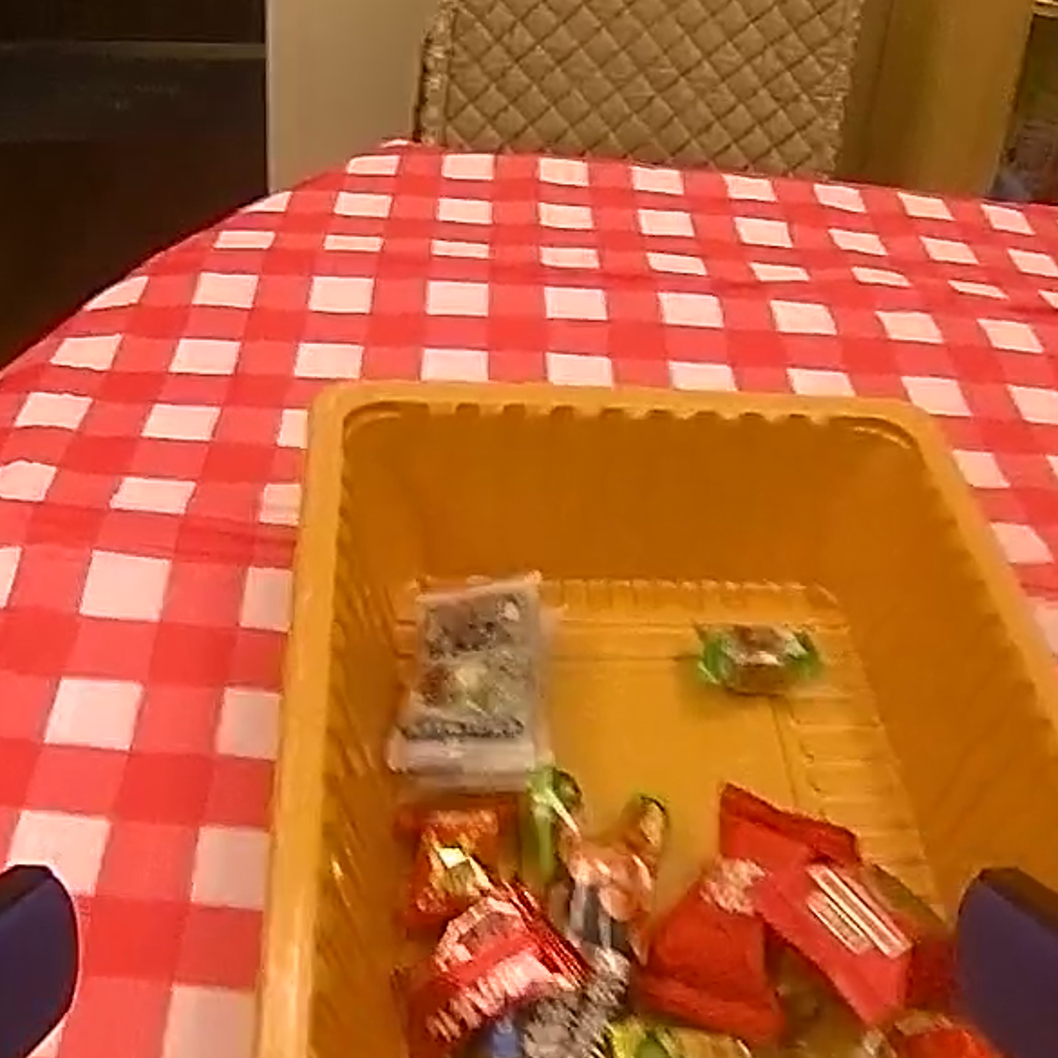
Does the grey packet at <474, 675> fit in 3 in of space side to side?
Yes.
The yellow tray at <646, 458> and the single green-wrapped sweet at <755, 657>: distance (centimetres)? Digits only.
7.9
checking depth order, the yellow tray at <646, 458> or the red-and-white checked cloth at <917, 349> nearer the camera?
yellow tray
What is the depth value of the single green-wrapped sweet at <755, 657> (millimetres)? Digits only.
436
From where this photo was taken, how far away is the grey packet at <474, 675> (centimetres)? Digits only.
40.1
